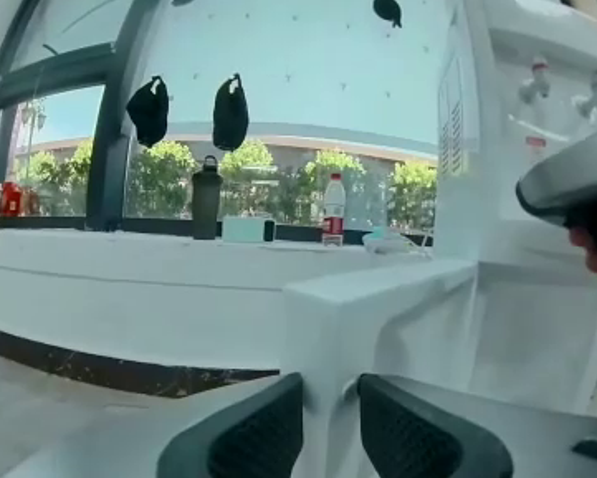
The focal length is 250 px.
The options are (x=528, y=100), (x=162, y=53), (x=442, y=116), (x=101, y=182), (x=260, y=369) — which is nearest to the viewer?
(x=528, y=100)

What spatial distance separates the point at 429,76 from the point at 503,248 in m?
0.998

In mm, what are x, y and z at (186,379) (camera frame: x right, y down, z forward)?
(-272, 325, 518)

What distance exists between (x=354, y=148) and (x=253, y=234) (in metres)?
0.498

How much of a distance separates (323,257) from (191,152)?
639mm

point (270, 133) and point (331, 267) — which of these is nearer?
point (331, 267)

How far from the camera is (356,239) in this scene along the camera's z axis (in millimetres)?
822

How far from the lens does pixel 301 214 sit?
0.875m

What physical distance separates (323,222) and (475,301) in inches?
20.23

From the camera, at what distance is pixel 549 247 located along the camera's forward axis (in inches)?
8.63

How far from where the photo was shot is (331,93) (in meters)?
0.869

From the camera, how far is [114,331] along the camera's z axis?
20.19 inches

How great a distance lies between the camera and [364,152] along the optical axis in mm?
885

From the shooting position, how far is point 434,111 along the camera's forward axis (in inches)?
35.10

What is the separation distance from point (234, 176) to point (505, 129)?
2.568 ft

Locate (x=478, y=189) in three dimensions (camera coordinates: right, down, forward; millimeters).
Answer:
(231, -68, 274)

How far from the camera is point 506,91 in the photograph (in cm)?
26.2

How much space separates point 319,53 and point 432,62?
1.633 feet

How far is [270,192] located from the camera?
869mm

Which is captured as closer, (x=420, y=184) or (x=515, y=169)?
(x=515, y=169)

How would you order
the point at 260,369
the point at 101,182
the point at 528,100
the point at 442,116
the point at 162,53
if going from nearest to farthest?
the point at 528,100 → the point at 442,116 → the point at 260,369 → the point at 101,182 → the point at 162,53

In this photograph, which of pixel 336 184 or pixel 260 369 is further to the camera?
pixel 336 184

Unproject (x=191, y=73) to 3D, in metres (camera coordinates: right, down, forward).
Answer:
(-0.412, -0.623, 0.834)
